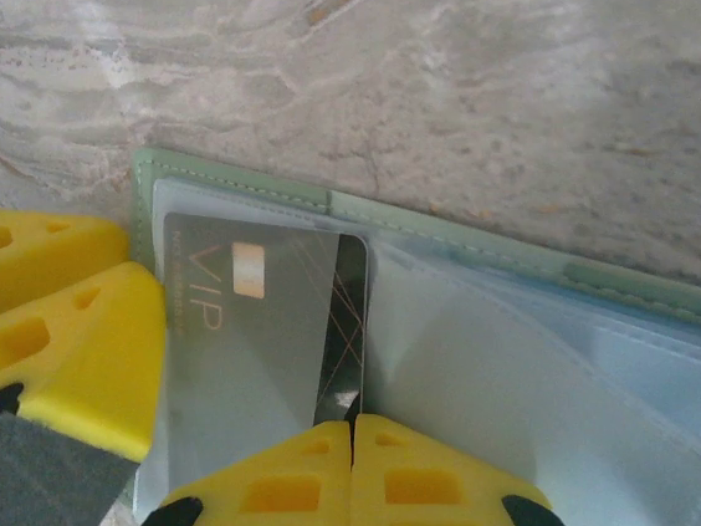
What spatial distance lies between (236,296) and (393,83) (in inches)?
2.19

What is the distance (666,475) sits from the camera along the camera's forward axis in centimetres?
7.0

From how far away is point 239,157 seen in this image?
0.106 metres

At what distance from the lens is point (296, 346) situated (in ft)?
0.331

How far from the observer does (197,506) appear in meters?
0.062

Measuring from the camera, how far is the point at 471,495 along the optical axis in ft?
0.210

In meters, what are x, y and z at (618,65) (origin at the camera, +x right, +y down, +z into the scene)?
(0.037, -0.027, 0.067)

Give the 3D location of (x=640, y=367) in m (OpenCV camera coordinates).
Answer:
(0.042, 0.015, 0.070)

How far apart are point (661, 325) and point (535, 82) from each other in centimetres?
4.0

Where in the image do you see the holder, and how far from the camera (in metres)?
[469,243], 0.082 metres

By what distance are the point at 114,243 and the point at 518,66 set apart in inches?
4.08

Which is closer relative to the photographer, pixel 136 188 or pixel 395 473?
pixel 395 473

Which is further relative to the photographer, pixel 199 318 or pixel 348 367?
pixel 199 318

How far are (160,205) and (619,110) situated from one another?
0.100 metres

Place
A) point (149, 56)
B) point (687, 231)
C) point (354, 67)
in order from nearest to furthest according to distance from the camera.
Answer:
point (687, 231), point (354, 67), point (149, 56)

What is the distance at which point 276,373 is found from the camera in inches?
4.15

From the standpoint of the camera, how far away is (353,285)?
91 millimetres

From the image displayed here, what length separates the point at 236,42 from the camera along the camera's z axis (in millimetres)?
100

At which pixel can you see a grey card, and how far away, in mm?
(257, 335), 106 mm
